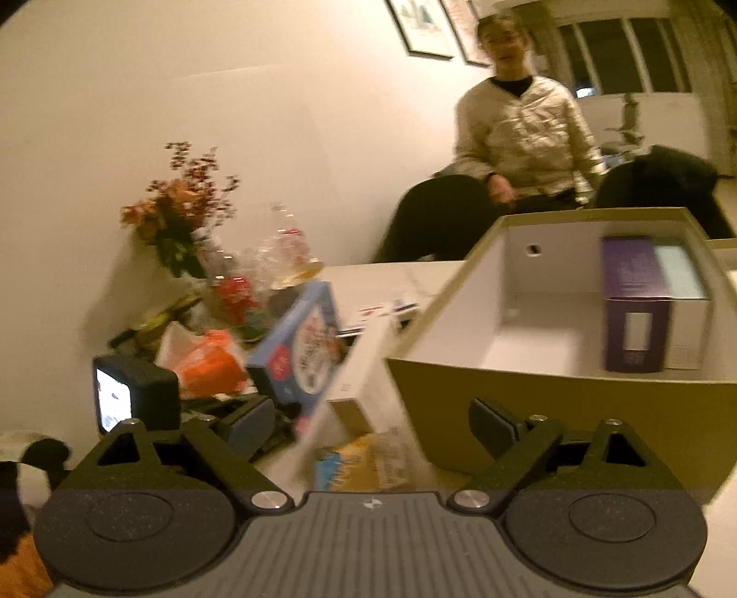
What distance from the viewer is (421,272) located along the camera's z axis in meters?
0.636

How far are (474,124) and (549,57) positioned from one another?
3625mm

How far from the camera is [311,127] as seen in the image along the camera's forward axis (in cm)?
94.5

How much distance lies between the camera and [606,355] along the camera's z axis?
0.871 feet

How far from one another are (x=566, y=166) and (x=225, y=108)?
106.7 cm

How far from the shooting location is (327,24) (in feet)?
3.005

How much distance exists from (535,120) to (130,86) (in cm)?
116.0

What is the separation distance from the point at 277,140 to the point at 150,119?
38.1 centimetres

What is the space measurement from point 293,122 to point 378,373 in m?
0.886

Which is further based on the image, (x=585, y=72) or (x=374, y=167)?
(x=585, y=72)

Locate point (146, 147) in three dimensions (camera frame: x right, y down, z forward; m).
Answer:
(-0.528, -0.400, 0.601)

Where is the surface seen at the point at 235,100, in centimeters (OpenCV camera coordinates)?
(-37.4, -59.6, 74.5)

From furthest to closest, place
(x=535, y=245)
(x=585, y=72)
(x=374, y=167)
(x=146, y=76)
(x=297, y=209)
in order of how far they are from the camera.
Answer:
(x=585, y=72)
(x=374, y=167)
(x=297, y=209)
(x=146, y=76)
(x=535, y=245)

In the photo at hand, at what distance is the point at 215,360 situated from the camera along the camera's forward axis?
0.463 m

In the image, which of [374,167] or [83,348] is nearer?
[83,348]

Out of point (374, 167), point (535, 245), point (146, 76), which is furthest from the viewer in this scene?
point (374, 167)

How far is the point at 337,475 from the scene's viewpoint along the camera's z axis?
0.858 feet

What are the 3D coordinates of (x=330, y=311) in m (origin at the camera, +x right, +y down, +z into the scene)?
(-0.051, -0.009, 0.418)

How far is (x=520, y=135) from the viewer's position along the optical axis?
2.975ft

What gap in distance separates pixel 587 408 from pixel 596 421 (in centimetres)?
1.2

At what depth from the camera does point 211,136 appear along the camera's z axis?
72.0 cm

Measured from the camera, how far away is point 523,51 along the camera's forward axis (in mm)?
800

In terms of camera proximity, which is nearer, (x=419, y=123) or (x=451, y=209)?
(x=451, y=209)
